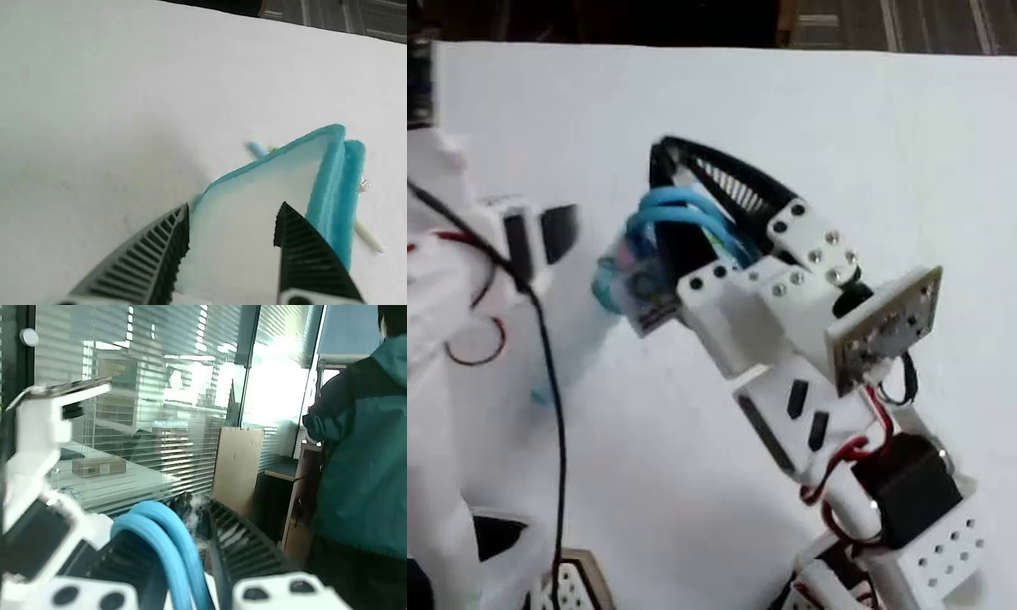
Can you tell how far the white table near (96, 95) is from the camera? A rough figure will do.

The distance from the camera to the white table near (96, 95) comes out to 38 centimeters.

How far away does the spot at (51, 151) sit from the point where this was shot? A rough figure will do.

In this image, the depth of the spot at (51, 151) is roughly 34 centimeters.

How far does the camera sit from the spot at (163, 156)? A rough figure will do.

The range from the camera to the spot at (163, 156) is 37 centimeters.

